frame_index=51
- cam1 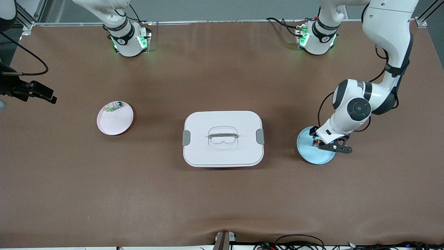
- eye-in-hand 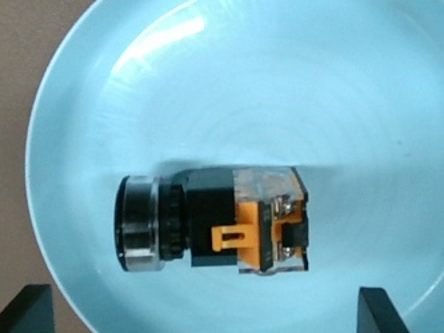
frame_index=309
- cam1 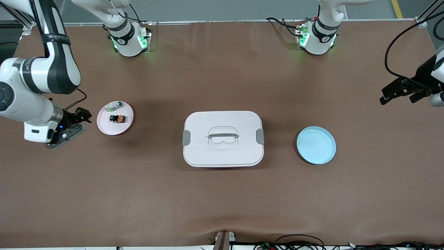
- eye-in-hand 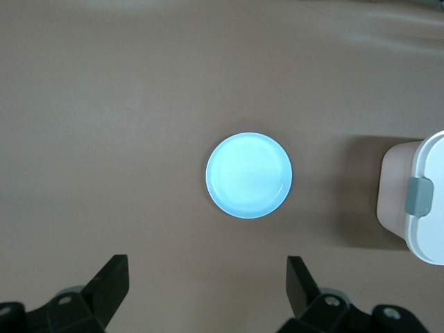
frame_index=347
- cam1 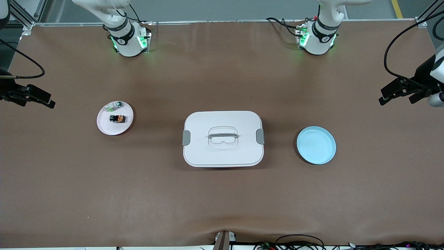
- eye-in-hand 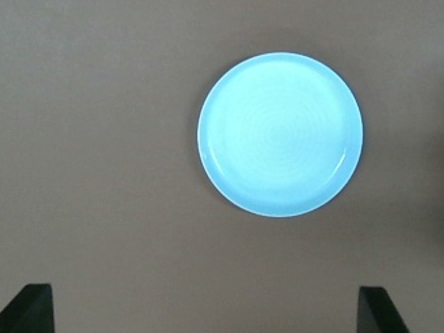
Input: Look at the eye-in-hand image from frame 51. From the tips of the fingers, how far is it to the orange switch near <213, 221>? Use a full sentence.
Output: The orange switch near <213, 221> lies roughly 3.0 centimeters from the fingertips.
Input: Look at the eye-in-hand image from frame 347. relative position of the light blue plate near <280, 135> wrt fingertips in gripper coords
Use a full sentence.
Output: Measured from the fingertips in the gripper frame, the light blue plate near <280, 135> lies 5.9 centimeters to the right, 0.7 centimeters up and 43.3 centimeters forward.
